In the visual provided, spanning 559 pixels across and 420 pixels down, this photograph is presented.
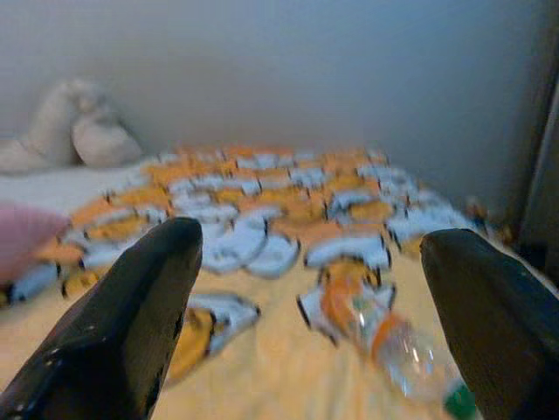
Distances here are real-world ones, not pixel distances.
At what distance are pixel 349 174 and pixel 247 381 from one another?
72.6 centimetres

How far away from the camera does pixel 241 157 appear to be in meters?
1.228

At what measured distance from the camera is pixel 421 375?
0.343 meters

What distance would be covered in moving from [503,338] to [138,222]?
0.761 m

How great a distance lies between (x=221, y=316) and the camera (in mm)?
431

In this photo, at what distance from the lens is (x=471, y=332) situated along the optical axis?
0.256ft

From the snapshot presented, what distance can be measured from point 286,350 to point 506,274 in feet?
1.126

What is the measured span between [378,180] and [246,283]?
1.827ft

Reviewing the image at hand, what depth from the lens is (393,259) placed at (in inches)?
21.77

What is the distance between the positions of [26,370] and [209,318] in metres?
0.388

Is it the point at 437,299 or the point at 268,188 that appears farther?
the point at 268,188

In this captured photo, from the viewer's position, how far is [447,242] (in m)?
0.092

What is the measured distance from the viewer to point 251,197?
867mm

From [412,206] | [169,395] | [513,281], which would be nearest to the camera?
[513,281]

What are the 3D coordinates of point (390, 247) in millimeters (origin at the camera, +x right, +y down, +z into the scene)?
(181, 58, 589)

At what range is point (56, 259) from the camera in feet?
2.011

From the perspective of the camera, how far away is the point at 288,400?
12.98 inches

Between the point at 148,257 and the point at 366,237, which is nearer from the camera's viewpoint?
the point at 148,257

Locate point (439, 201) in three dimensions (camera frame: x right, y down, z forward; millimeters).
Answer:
(357, -23, 803)

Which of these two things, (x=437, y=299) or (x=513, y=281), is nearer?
(x=513, y=281)

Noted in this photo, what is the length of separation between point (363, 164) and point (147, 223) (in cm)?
64.0

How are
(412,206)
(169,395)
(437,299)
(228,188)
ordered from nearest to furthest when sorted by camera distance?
(437,299) → (169,395) → (412,206) → (228,188)

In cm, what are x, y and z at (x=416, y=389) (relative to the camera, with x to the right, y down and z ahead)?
(12.5, 16.4, 33.1)
